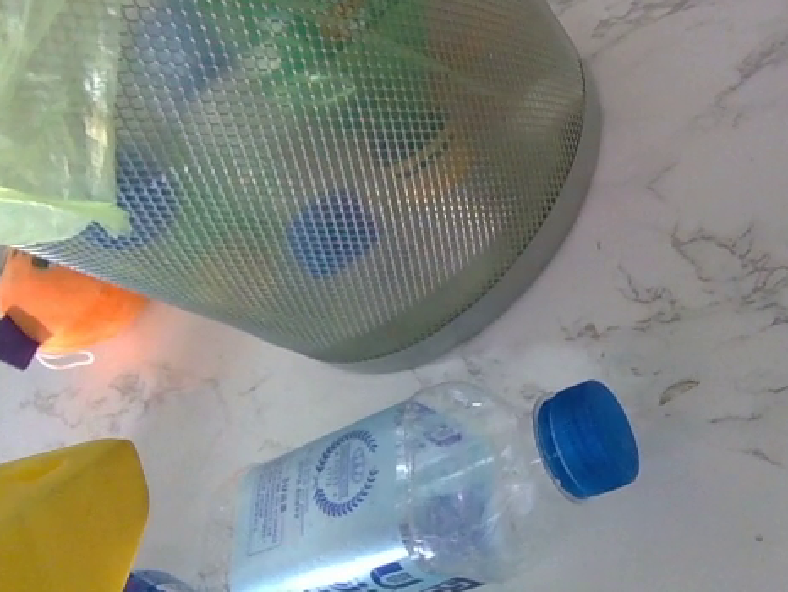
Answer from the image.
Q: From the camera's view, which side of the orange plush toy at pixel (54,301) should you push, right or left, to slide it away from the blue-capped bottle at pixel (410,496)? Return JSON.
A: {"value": "right"}
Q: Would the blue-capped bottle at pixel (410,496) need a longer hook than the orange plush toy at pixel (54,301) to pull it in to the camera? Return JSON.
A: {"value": "no"}
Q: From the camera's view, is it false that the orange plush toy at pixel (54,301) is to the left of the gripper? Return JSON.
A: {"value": "no"}
